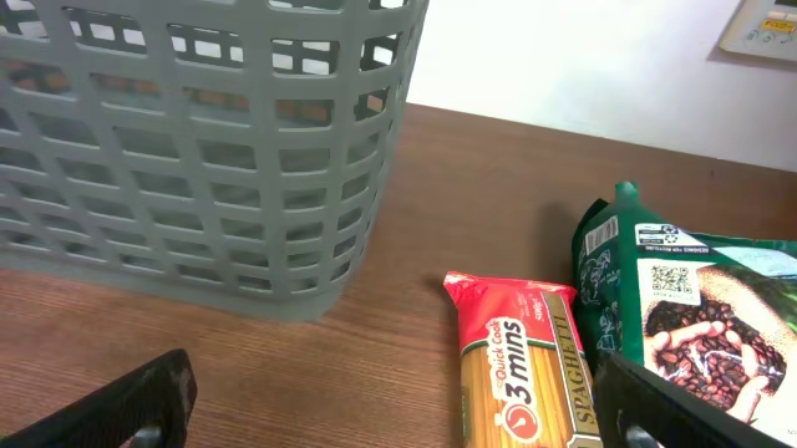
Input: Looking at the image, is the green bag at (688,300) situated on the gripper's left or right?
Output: right
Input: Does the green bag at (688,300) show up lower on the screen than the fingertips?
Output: no
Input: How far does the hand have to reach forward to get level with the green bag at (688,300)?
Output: ~12.4 centimetres
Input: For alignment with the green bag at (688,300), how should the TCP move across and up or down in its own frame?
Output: right: 17.1 centimetres and down: 6.8 centimetres
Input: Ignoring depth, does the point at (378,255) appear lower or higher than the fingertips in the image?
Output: higher
